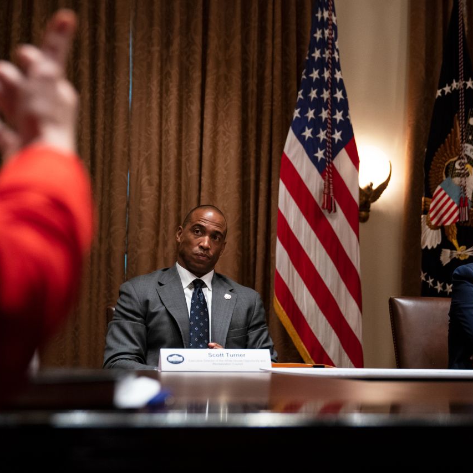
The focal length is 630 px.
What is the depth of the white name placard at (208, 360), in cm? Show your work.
Edge pixels: (158, 360), (271, 360)
Physical span ≈ 34.8 cm
Apparent span = 271 − 158 = 113 px
Depth = focal length × physical span ÷ apparent span = 630 × 34.8 ÷ 113 = 194.0 cm
